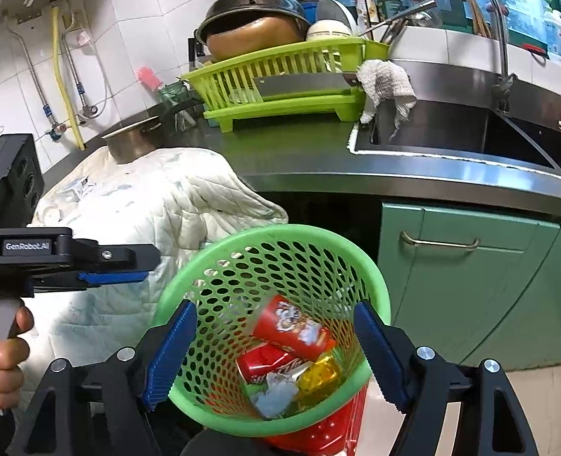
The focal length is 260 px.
Question: Where along the depth axis is the spot at [379, 159], counting from the camera (centimeters)?
Answer: 33.9 cm.

Question: Which one is more in the foreground, the spot at [216, 396] or the spot at [424, 286]?
Answer: The spot at [216, 396].

Question: At what distance from the camera does the spot at [492, 261] appear (centimeters)?
Answer: 31.3 cm.

Question: Which one's further back, the spot at [332, 155] or the spot at [224, 404]?
Answer: The spot at [332, 155].

Question: distance camera the spot at [222, 175]
Report lengths in centimeters.
Answer: 39.0 cm.

Question: Not the pixel distance, the real one: how far is the spot at [379, 159] from the spot at [216, 396] (centimeters)?
Answer: 39.4 cm.

Question: how far between the spot at [492, 261] and the spot at [424, 286]
Report lengths in centimeters.
Answer: 13.6 cm.

